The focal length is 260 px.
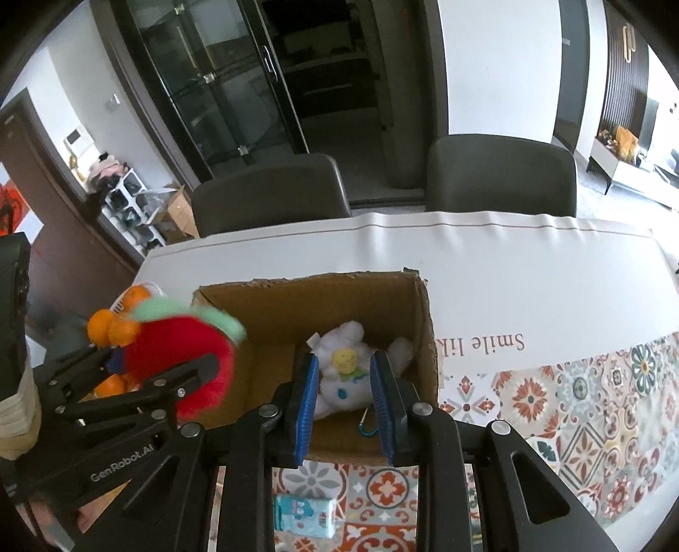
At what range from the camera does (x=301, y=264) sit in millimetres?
448

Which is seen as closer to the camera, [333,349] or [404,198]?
[333,349]

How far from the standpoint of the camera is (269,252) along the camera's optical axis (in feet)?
1.580

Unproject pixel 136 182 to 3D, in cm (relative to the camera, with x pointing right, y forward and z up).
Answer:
(-138.1, 121.4, 72.9)

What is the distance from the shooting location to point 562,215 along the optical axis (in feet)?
1.338

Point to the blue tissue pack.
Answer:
(304, 516)

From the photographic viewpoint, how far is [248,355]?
0.341 meters

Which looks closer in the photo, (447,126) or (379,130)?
(447,126)

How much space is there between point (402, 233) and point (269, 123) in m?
1.156

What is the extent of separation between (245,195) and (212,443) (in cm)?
52.0

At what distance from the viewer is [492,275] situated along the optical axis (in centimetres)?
35.5

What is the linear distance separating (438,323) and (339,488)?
0.248 meters

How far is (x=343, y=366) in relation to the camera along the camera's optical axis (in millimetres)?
249

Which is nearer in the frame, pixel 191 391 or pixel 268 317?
pixel 191 391

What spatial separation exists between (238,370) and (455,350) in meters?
0.285

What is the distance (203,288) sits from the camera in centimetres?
25.1

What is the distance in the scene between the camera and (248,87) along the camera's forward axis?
0.935 metres

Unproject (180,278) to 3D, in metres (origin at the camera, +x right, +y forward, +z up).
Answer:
(-0.367, 0.507, 0.032)
